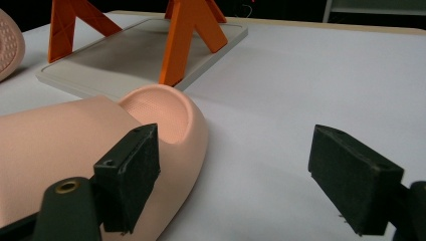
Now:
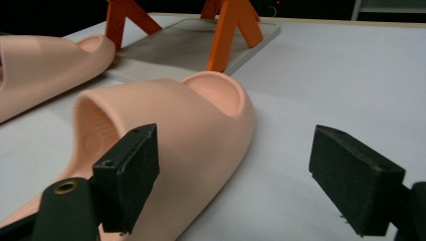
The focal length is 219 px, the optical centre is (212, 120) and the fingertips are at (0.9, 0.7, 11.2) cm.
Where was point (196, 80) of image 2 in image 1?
[143, 95]
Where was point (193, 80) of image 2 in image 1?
[140, 95]
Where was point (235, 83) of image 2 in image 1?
[185, 100]
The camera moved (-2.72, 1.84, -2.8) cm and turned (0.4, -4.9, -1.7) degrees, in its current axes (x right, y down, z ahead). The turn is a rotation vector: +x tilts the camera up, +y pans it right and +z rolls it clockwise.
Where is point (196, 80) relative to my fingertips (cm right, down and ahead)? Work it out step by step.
Match in image 1: (143, 95)
Lens distortion: small
With the camera's turn undone = (143, 95) rotated by (-0.4, 4.9, 1.7) degrees = (164, 95)
Parallax in x = 164 − 196 = -32 px
Pixels from centre = 164 − 212 = -48 px
Depth = (focal length × move right − pixels from centre × move ahead) ÷ parallax = (219 × (-2.72) − (-48) × (-2.8)) ÷ (-32) = (-595.68 − 134.4) ÷ (-32) = -730.08 ÷ (-32) = 22.8 cm
Right of the camera = (x − centre x) × depth ÷ focal length = (196 − 212) × 22.8 ÷ 219 = -1.7 cm
Down from the camera = (y − centre y) × depth ÷ focal length = (80 − 120) × 22.8 ÷ 219 = -4.2 cm
From the fingertips = (right, down, depth) − fingertips = (-1.7, -4.2, 22.8) − (0.9, 0.7, 11.2) = (-2.6, -4.9, 11.6) cm
Would the fingertips close on that exact spot? no
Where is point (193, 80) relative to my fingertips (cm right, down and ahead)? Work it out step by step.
Match in image 1: (140, 95)
Lens distortion: small
With the camera's turn undone = (140, 95) rotated by (-0.4, 4.9, 1.7) degrees = (161, 95)
Parallax in x = 161 − 193 = -32 px
Pixels from centre = 161 − 212 = -51 px
Depth = (focal length × move right − pixels from centre × move ahead) ÷ parallax = (219 × (-2.72) − (-51) × (-2.8)) ÷ (-32) = (-595.68 − 142.8) ÷ (-32) = -738.48 ÷ (-32) = 23.1 cm
Right of the camera = (x − centre x) × depth ÷ focal length = (193 − 212) × 23.1 ÷ 219 = -2.0 cm
Down from the camera = (y − centre y) × depth ÷ focal length = (80 − 120) × 23.1 ÷ 219 = -4.2 cm
From the fingertips = (right, down, depth) − fingertips = (-2.0, -4.2, 23.1) − (0.9, 0.7, 11.2) = (-2.9, -4.9, 11.9) cm
Would the fingertips close on that exact spot? no
